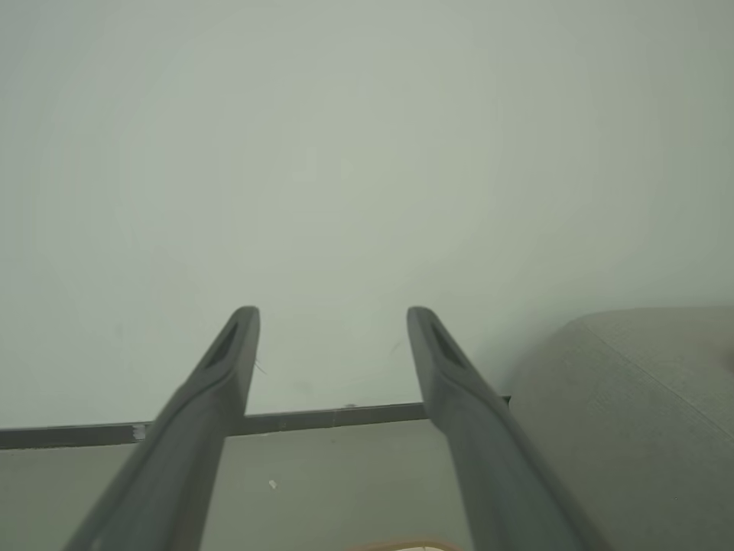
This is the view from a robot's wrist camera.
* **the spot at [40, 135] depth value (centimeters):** 38.9
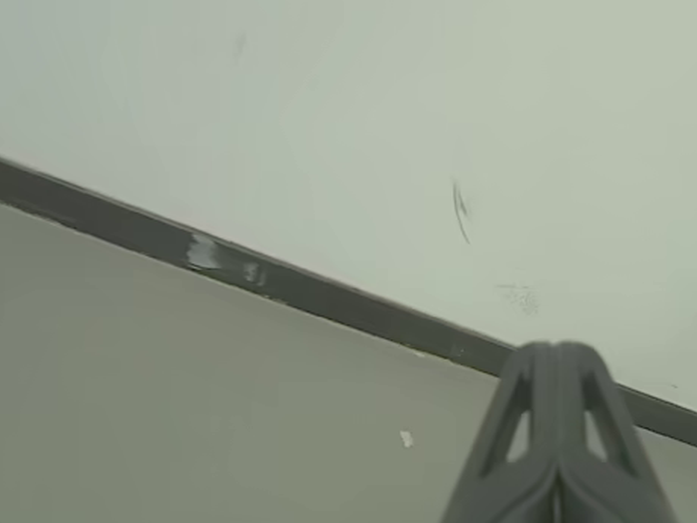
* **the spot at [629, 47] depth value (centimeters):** 49.7
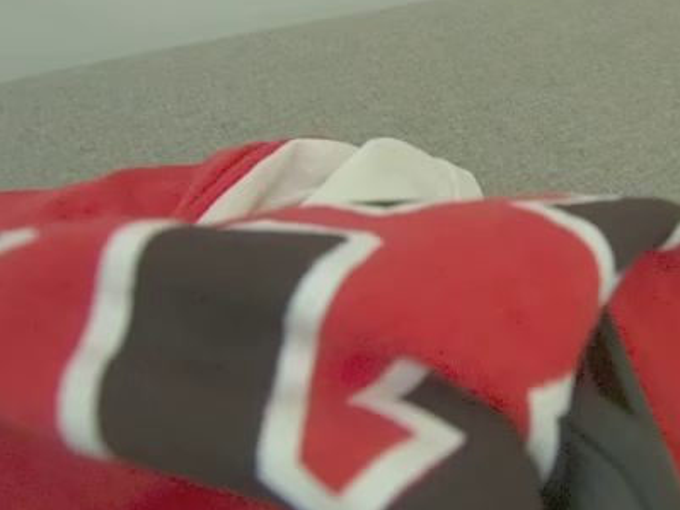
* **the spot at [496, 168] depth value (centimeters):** 30.3
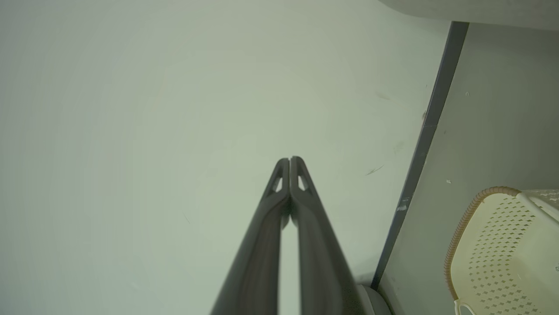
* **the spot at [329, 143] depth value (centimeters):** 61.4
